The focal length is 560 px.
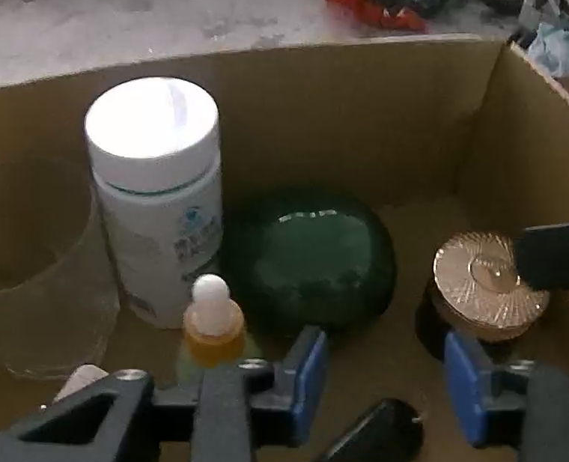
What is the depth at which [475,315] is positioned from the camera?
22.3 centimetres

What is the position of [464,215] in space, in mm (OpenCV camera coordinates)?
(108, -9, 322)

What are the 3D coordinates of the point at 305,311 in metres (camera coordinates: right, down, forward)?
(0.008, 0.033, 0.230)

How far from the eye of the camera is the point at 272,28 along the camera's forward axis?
1.49 m

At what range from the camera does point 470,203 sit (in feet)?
1.05

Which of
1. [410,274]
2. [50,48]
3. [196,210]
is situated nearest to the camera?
[196,210]

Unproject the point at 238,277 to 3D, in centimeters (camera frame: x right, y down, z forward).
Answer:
(-2.0, 2.0, 23.8)

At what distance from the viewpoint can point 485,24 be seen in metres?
1.64

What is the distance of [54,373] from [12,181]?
0.09 m

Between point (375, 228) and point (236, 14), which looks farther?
point (236, 14)

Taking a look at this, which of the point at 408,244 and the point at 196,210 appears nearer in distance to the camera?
the point at 196,210

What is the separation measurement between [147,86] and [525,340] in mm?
213

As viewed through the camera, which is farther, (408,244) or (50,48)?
(50,48)

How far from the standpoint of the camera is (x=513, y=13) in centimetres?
167.8

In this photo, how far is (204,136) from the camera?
0.20m

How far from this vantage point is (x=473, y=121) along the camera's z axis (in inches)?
11.82

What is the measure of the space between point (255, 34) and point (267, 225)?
1340 millimetres

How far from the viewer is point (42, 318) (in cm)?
19.7

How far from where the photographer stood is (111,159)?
19.0cm

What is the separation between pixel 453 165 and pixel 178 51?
47.58 inches

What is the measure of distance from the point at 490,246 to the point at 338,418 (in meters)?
0.10

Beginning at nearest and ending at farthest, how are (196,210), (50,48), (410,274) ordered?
(196,210)
(410,274)
(50,48)

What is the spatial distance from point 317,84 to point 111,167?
108mm
